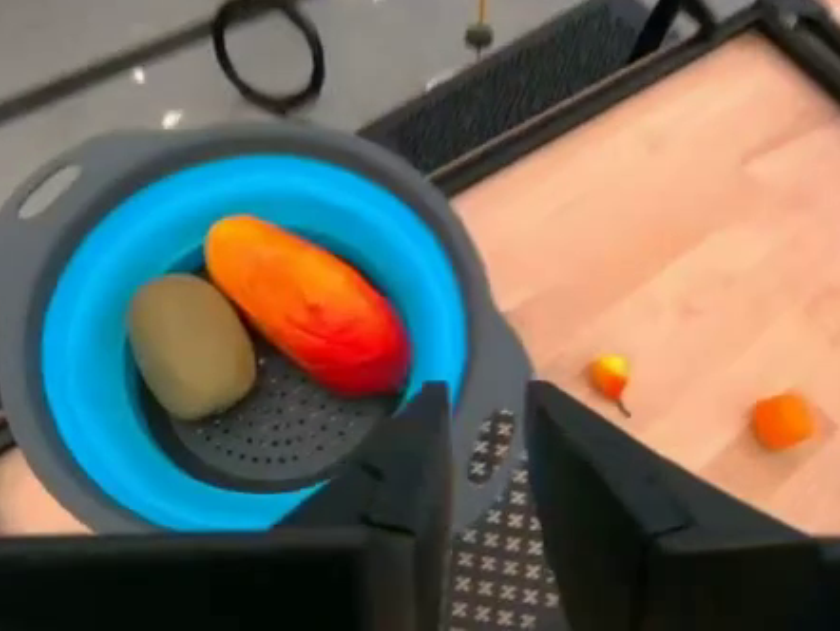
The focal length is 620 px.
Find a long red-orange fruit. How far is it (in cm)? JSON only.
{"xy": [305, 301], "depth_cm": 28.4}
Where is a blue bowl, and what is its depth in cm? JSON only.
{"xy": [71, 337], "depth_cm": 26.6}
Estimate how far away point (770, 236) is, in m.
0.572
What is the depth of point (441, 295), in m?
0.293
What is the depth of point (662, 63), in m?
0.631
